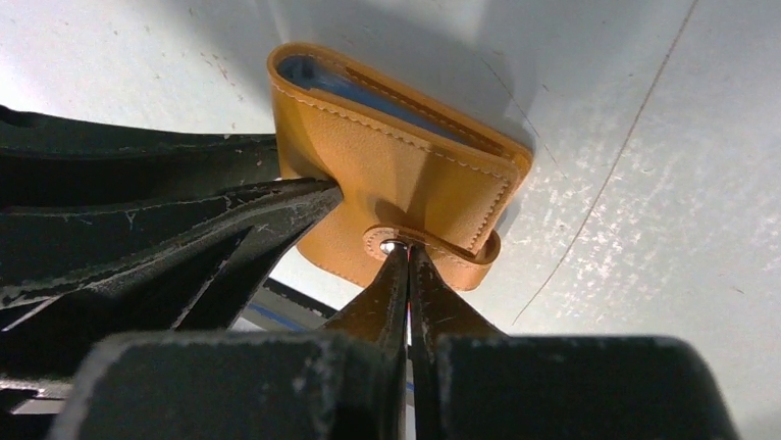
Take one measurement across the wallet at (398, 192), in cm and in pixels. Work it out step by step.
Physical span ≈ 7.8 cm
Edge pixels: (276, 136), (499, 238)
Span in the image = √((499 - 276)² + (238 - 136)²) = 245 px
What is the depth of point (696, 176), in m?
0.101
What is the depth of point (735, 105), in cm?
8.6
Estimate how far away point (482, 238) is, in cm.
13.2
